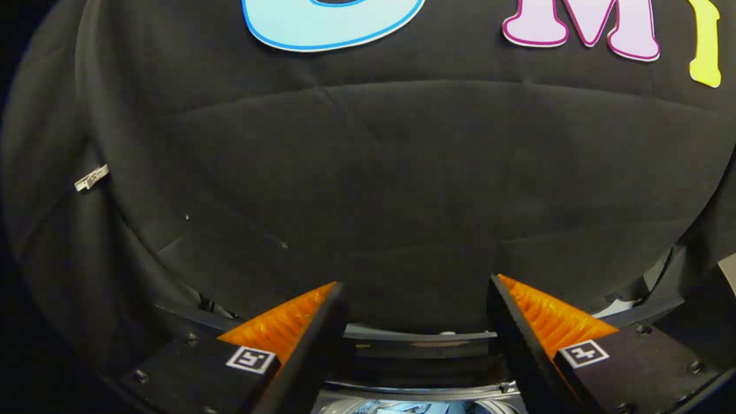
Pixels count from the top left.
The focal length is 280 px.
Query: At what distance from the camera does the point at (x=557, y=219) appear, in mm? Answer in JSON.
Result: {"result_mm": 462}
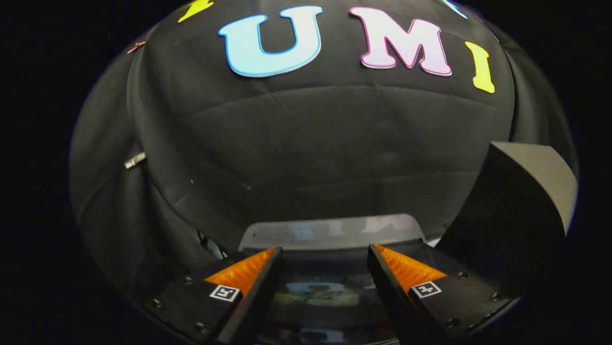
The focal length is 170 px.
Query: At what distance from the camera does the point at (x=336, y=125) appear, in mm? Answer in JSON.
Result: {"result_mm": 386}
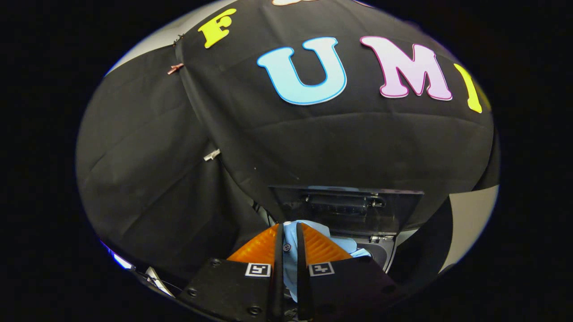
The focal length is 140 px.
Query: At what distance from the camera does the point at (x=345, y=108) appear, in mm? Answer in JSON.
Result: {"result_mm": 486}
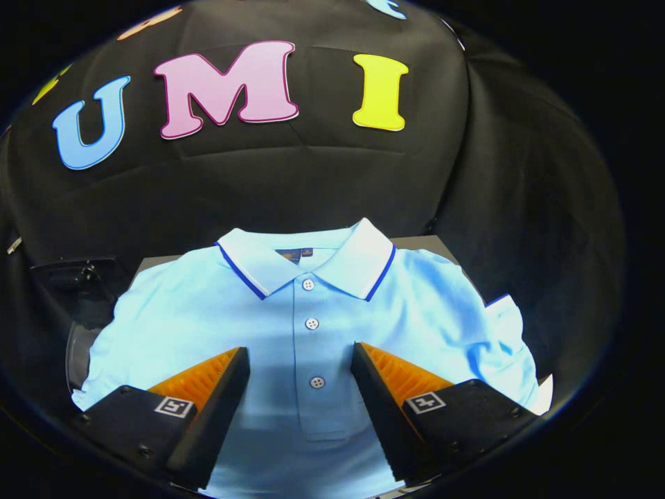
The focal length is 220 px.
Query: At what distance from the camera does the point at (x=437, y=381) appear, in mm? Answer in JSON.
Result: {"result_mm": 89}
